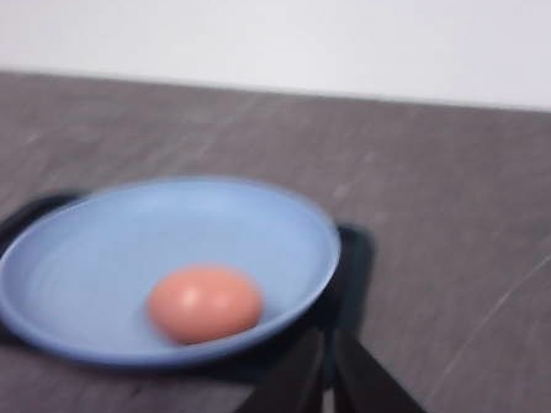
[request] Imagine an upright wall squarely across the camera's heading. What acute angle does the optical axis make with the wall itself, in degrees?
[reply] approximately 62°
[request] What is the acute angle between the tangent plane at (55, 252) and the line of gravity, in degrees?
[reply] approximately 52°
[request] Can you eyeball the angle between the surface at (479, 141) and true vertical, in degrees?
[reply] approximately 90°
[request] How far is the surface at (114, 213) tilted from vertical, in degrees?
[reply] approximately 52°
